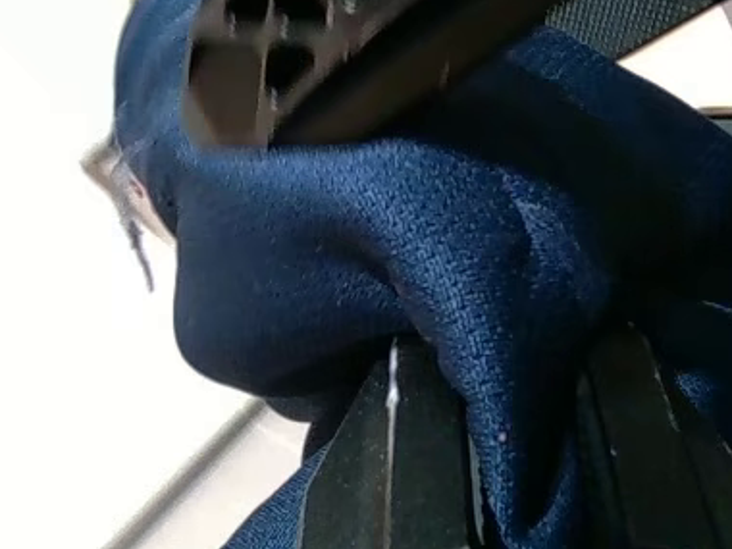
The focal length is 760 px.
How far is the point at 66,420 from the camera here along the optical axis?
1.630m

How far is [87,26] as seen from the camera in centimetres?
157.1

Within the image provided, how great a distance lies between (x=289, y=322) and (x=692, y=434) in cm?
5.5

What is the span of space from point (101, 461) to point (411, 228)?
1731mm

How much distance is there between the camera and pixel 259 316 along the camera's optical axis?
111 mm

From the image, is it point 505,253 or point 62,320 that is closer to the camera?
point 505,253

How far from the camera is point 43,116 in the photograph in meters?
1.548

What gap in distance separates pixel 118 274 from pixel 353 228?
163.7 centimetres

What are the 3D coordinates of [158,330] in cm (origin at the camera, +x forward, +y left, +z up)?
(170.1, 45.2, -12.1)

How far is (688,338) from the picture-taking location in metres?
0.107

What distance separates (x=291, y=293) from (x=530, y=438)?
0.127 ft

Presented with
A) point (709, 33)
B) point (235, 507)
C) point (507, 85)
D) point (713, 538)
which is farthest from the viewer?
point (235, 507)

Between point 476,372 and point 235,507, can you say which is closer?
point 476,372

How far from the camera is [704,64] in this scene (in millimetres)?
388

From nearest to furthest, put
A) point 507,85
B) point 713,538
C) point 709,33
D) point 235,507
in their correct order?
point 713,538, point 507,85, point 709,33, point 235,507

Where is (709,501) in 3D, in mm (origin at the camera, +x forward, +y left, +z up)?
(72, -33, -22)

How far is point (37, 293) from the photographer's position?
157.7 cm

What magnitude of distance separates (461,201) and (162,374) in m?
1.703

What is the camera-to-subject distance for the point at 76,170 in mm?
1586

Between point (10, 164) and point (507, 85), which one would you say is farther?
point (10, 164)

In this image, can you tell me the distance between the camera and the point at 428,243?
88 millimetres

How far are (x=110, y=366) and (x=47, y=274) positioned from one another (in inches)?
9.32

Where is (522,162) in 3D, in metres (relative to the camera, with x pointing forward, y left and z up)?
(0.096, -0.020, 0.014)
